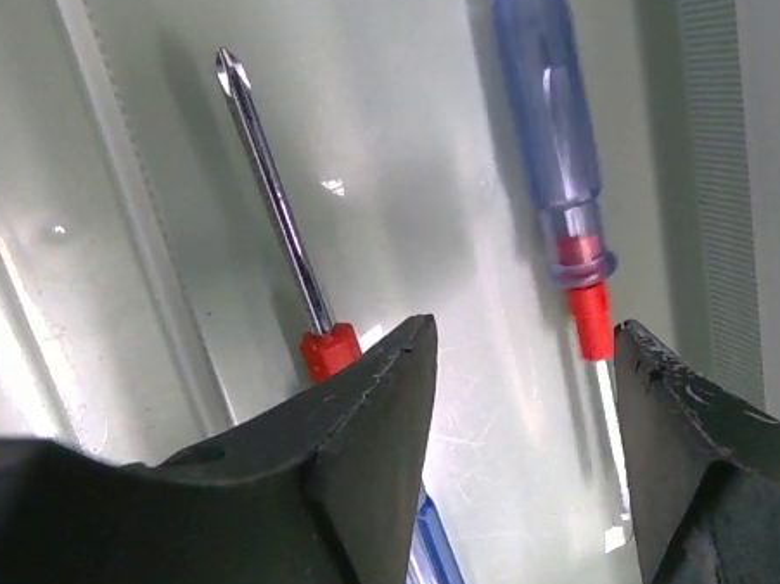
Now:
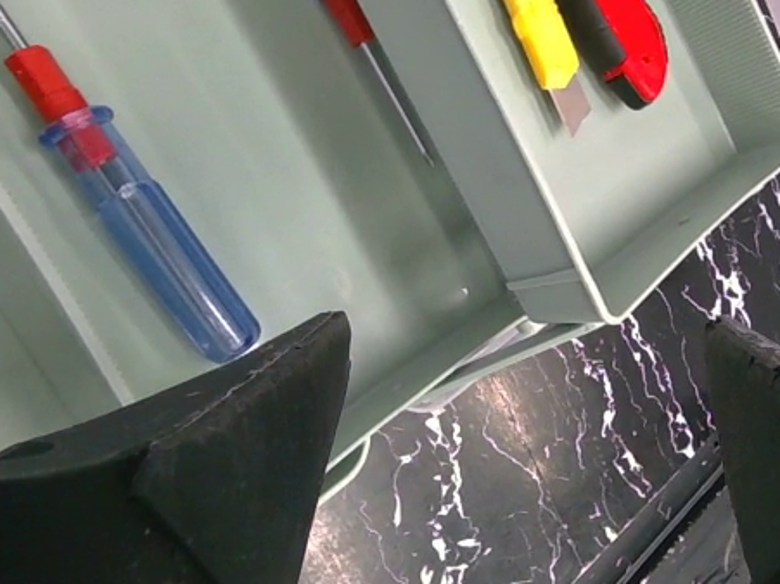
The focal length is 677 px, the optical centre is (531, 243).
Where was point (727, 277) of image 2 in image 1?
out of view
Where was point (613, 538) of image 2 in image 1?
out of view
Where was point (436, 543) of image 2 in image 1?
out of view
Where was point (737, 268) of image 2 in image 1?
out of view
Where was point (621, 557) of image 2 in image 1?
out of view
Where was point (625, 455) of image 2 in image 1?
out of view
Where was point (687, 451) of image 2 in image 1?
out of view
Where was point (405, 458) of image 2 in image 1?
out of view
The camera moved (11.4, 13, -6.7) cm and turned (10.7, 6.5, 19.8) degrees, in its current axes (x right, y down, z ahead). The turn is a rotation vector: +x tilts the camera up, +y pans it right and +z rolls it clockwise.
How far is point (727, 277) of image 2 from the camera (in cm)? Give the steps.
In image 1: out of view, so can't triangulate
Estimated depth: about 62.8 cm
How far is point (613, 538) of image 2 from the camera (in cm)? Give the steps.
In image 1: out of view, so can't triangulate
Estimated depth: about 50.1 cm
